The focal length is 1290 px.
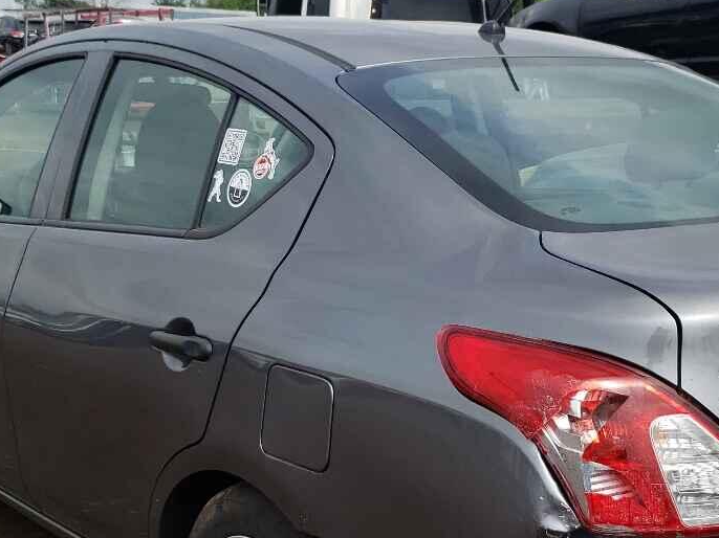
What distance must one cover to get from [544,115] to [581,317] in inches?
35.2

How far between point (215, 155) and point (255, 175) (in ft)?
0.60

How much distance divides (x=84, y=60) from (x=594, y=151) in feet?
5.14

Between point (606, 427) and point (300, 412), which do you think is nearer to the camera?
point (606, 427)

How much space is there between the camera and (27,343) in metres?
3.30

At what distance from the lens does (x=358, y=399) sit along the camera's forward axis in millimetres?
2209

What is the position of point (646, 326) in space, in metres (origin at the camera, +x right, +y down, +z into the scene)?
(0.42, 0.08, 1.87)

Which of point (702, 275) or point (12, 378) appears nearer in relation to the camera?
point (702, 275)

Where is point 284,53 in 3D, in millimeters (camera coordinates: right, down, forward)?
(-163, -477, 2951)

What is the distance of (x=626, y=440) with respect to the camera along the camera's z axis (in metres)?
1.84

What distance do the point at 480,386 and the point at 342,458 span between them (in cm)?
35

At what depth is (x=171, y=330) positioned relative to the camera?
108 inches

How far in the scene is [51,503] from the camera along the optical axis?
338 cm

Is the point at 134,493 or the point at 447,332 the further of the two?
the point at 134,493

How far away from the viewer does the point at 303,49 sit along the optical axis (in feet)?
9.76

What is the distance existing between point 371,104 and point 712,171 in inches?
27.8

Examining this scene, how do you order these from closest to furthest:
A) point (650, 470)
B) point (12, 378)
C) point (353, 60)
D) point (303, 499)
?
point (650, 470)
point (303, 499)
point (353, 60)
point (12, 378)

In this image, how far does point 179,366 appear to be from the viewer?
2.70m

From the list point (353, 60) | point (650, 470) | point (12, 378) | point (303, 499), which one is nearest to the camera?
point (650, 470)

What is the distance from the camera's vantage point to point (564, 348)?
1916 millimetres

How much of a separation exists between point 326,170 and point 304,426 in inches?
21.6

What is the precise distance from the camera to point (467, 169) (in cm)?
241

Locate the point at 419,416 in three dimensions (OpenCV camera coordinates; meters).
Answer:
(0.10, 0.24, 2.08)
